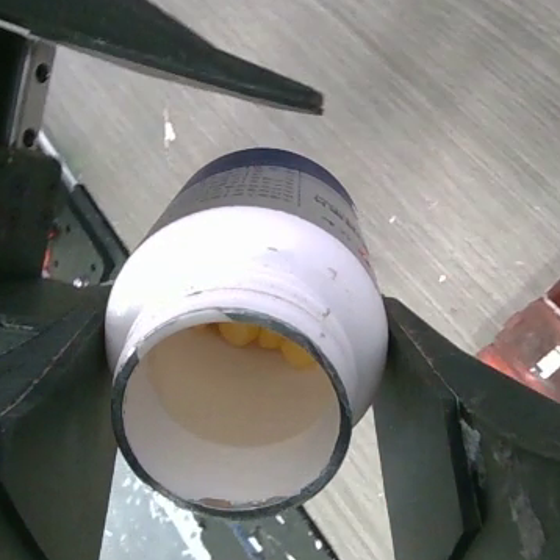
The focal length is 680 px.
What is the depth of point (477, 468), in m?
0.074
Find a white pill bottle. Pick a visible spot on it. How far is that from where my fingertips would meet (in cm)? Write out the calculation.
Where the fingertips would meet: pixel (246, 302), depth: about 14.9 cm
White pill bottle: pixel (244, 318), depth: about 10.1 cm
Forward = object depth - fingertip depth = 10.1 - 14.9 = -4.8 cm
Right of the fingertips: about 0.1 cm
Down from the fingertips: about -0.3 cm
Total distance = sqrt(forward^2 + right^2 + down^2) = sqrt((-4.8)^2 + 0.1^2 + (-0.3)^2) = 4.8 cm
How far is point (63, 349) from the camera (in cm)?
10.5
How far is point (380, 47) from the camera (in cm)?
29.6
